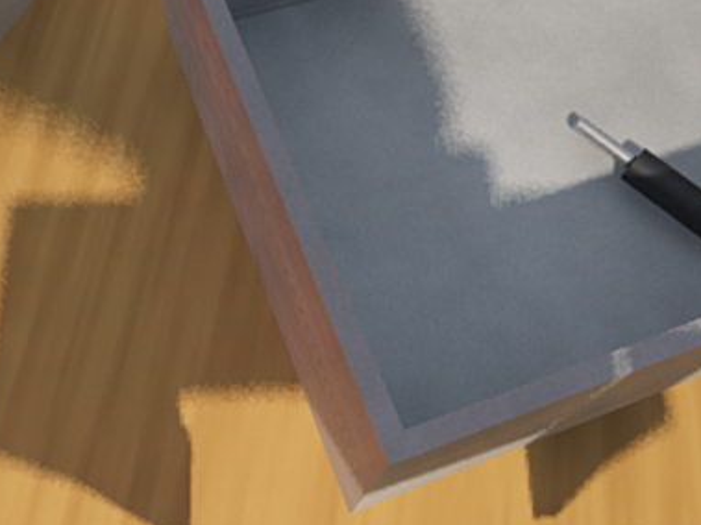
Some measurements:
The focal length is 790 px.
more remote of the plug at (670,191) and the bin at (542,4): The bin.
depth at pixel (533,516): 179mm.
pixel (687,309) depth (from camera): 200mm.
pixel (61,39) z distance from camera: 220mm.
